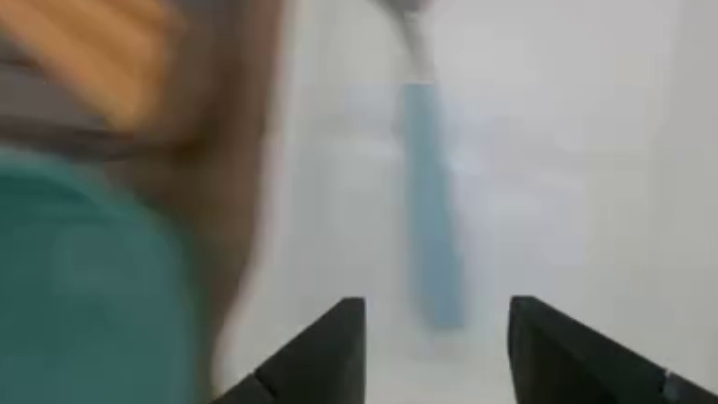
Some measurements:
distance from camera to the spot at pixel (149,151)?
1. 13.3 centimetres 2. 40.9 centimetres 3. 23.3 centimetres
3
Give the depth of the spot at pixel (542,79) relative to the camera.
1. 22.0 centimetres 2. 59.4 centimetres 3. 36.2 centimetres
1
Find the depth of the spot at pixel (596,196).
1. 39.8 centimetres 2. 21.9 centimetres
2
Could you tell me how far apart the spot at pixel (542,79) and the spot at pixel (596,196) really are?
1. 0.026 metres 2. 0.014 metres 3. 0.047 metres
3
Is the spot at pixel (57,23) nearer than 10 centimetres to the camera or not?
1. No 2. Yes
1
